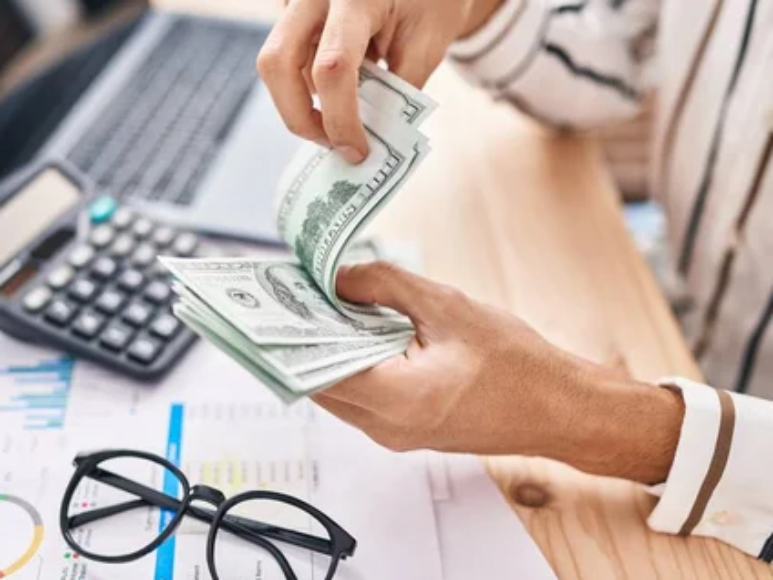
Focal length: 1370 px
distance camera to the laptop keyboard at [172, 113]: 0.932 metres.
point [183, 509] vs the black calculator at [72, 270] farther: The black calculator at [72, 270].
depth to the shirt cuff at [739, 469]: 0.676 metres.
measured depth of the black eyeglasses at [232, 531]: 0.662 metres.
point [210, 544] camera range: 0.646 metres.
